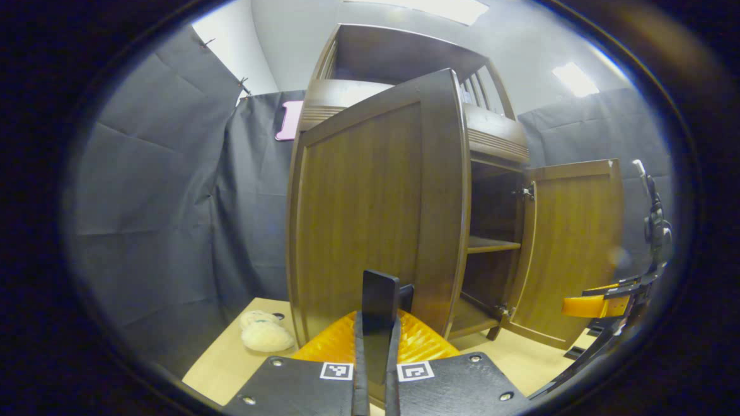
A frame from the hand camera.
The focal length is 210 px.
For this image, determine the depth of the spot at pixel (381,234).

roughly 0.204 m

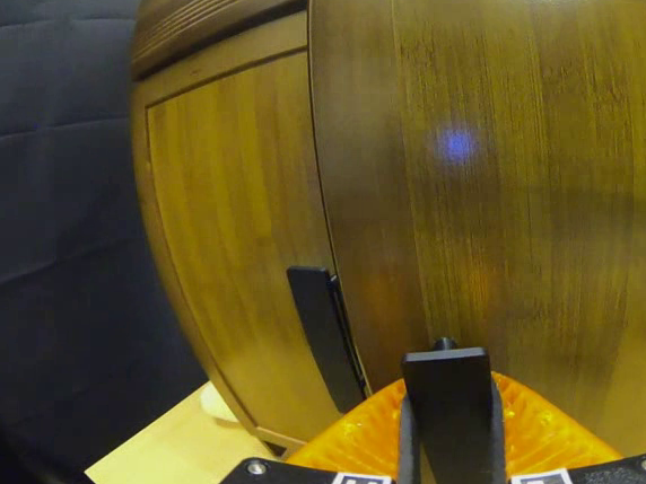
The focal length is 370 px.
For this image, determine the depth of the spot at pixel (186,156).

roughly 0.195 m

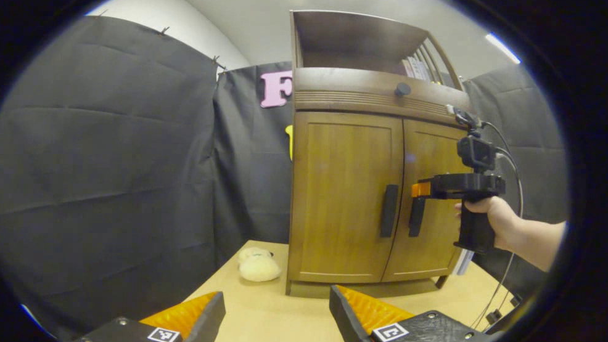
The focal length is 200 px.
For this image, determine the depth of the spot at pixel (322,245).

roughly 0.490 m

